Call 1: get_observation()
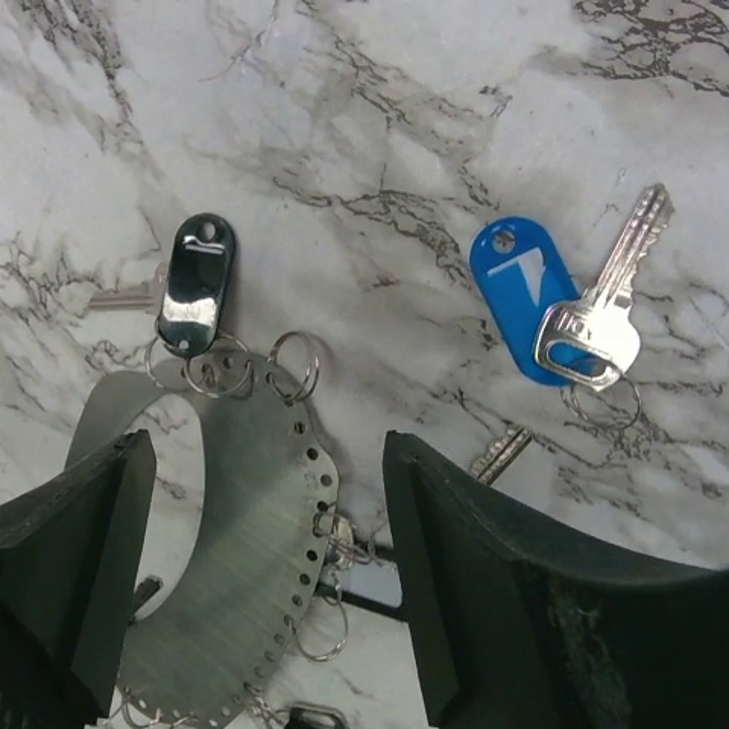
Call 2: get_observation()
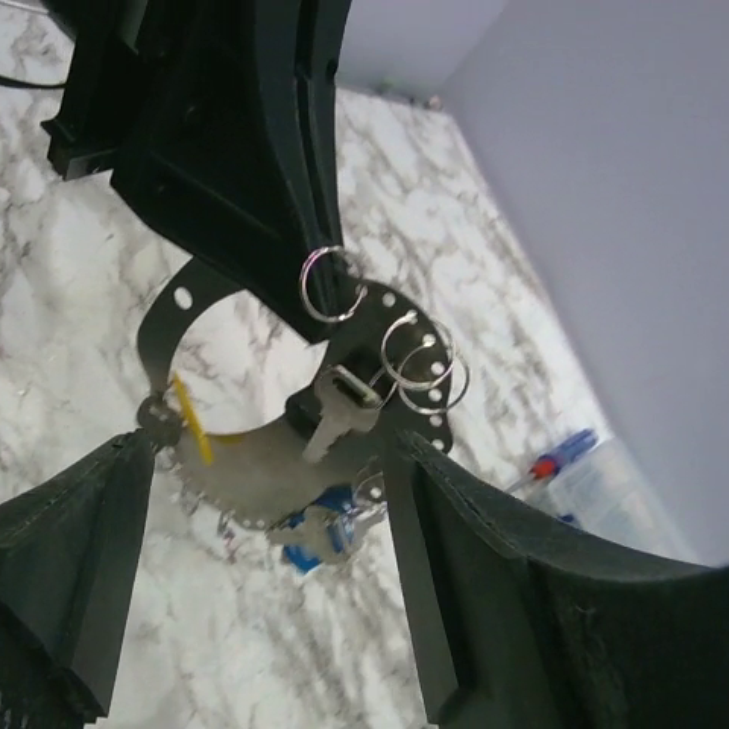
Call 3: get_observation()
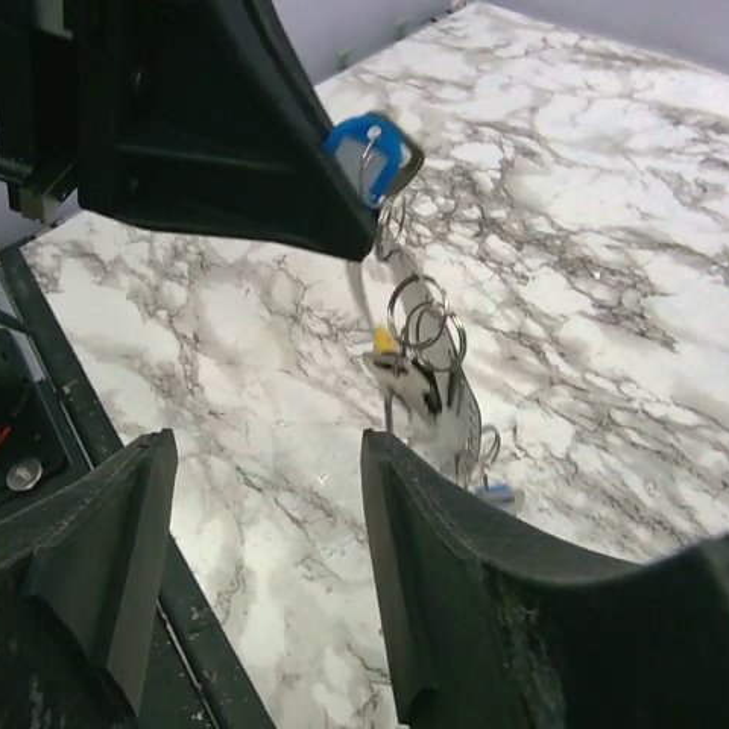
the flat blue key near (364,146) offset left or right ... 28 mm to the right
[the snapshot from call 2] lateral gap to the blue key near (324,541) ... 21 mm to the right
